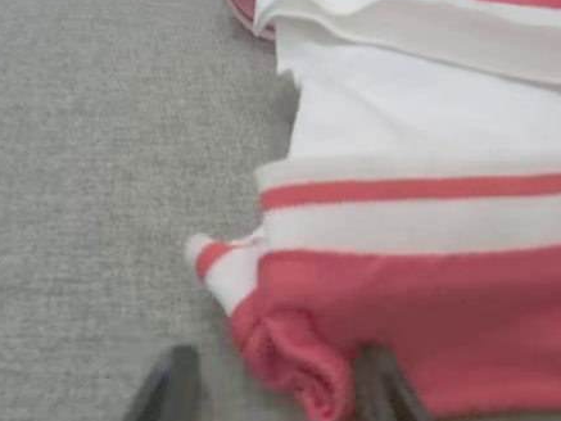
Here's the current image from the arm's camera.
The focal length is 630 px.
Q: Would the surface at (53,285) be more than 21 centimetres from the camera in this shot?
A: no
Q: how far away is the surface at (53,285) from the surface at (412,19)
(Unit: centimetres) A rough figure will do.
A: 11 centimetres
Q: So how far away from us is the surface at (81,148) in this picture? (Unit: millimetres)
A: 145 millimetres
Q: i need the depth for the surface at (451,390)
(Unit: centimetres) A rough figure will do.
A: 10 centimetres
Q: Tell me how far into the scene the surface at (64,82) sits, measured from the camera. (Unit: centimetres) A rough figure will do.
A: 17 centimetres
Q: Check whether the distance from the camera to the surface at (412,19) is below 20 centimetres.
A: yes
